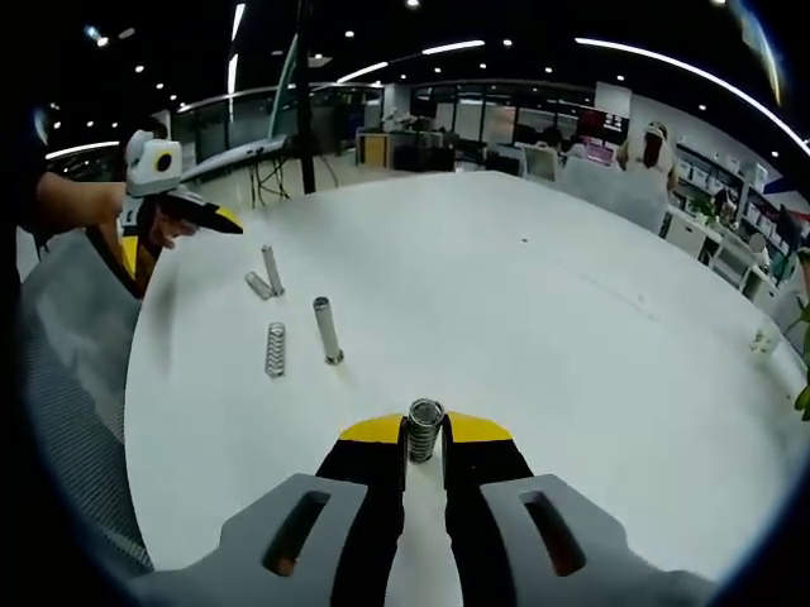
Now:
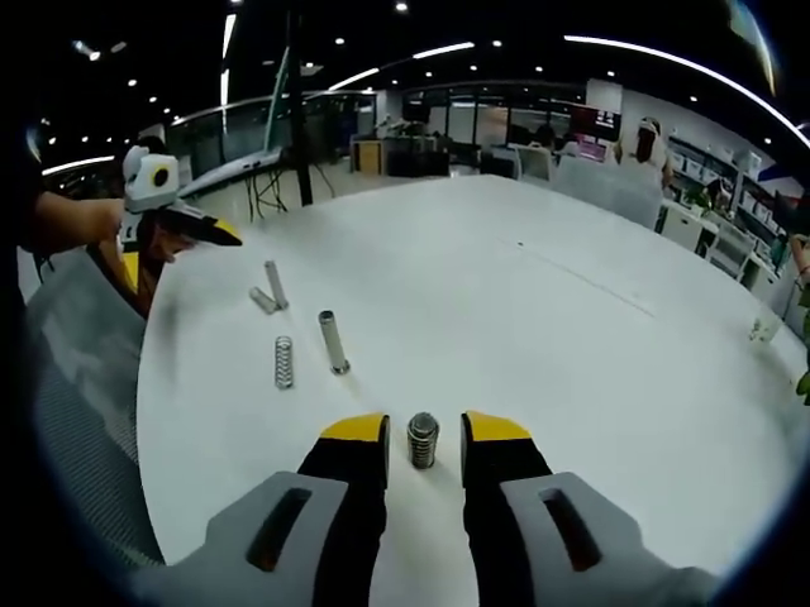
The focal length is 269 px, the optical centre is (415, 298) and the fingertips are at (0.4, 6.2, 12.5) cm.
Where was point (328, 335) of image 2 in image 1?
[322, 323]
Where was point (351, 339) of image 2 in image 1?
[346, 328]
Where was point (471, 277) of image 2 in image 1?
[474, 272]
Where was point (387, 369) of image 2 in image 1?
[383, 360]
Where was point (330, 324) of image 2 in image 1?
[325, 311]
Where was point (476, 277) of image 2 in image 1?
[479, 272]
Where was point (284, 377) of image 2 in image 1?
[275, 365]
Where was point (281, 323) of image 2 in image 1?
[276, 309]
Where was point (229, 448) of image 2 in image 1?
[217, 436]
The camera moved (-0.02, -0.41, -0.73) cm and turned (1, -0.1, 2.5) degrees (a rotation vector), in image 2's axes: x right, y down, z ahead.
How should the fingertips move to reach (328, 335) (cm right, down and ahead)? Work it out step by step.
Match in image 1: (322, 323)
Lens distortion: small
With the camera's turn undone = (322, 323) rotated by (-1, 0.1, -2.5) degrees = (324, 332)
Parallax in x = 324 - 328 = -4 px, too small to triangulate
Depth by eye ≈ 18.9 cm
Right of the camera ≈ -6.4 cm
Down from the camera ≈ 2.7 cm
Offset = (right, down, depth) - fingertips = (-6.4, 2.7, 18.9) - (0.4, 6.2, 12.5) = (-6.8, -3.5, 6.4) cm
Between the fingers? no
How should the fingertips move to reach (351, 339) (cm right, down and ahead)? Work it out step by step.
Match in image 1: (346, 328)
Lens distortion: small
With the camera's turn undone = (346, 328) rotated by (-1, 0.1, -2.5) degrees = (348, 336)
Parallax in x = 348 - 351 = -3 px, too small to triangulate
Depth by eye ≈ 24.6 cm
Right of the camera ≈ -6.0 cm
Down from the camera ≈ 3.9 cm
Offset = (right, down, depth) - fingertips = (-6.0, 3.9, 24.6) - (0.4, 6.2, 12.5) = (-6.4, -2.3, 12.1) cm
Between the fingers? no
